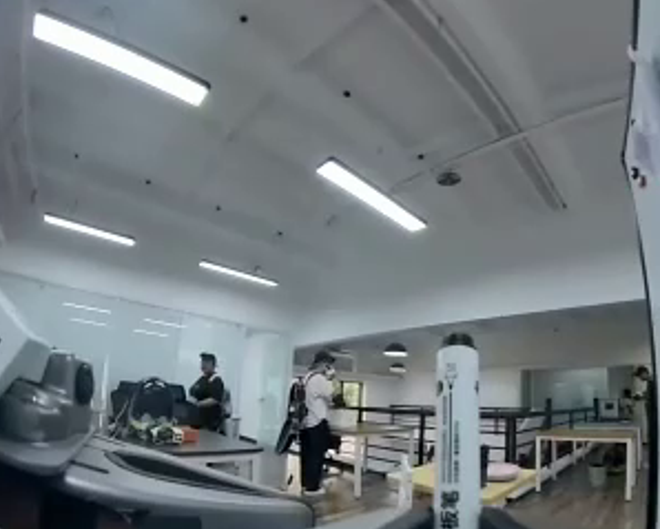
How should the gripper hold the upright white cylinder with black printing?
Gently around the middle, keeping it upright
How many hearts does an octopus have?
An octopus has three hearts.
Taking depth into account, what's the distance between the whiteboard marker at 455,485 and the spot at 401,149 (m)?
3.3
How far does the spot at 255,140 sit from the spot at 588,144 (m)?
3.0
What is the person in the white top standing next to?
The person in the white top is standing next to a light wooden-topped table.
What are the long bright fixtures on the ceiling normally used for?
Lighting up the room
Between the spot at 401,149 and the whiteboard marker at 455,485, which is nearer the lens?
whiteboard marker at 455,485
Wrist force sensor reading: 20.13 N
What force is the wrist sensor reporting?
The wrist sensor is reporting a force of 20.13 N.
